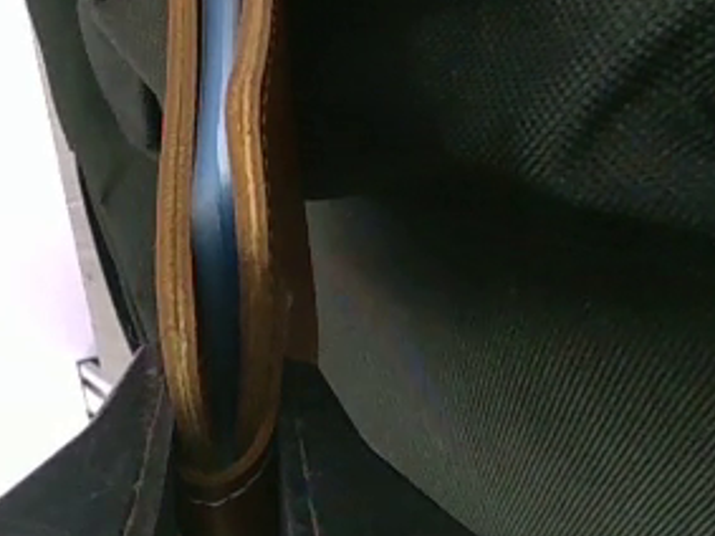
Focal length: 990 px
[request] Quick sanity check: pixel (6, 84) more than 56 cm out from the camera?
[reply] Yes.
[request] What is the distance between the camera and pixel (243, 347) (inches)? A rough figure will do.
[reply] About 5 in.
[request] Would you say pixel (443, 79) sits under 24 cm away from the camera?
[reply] Yes.
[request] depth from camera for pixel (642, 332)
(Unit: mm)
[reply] About 141 mm.
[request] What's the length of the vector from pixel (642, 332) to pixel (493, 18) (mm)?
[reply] About 48 mm.
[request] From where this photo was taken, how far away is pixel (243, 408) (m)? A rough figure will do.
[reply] About 0.12 m.
